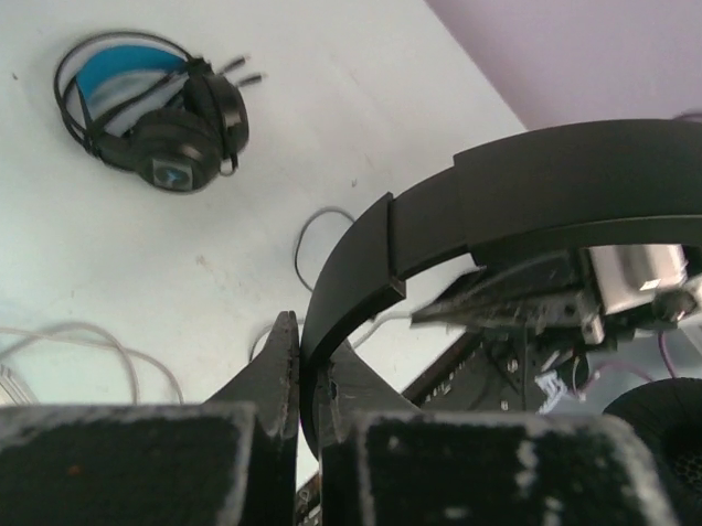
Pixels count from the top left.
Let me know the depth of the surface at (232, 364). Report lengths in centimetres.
51.7 cm
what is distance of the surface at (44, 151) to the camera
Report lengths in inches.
19.9 in
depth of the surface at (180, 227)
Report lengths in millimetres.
541 mm
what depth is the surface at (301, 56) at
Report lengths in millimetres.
698 mm
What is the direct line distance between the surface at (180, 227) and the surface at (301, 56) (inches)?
13.1 in
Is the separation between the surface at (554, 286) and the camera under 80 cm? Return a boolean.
true
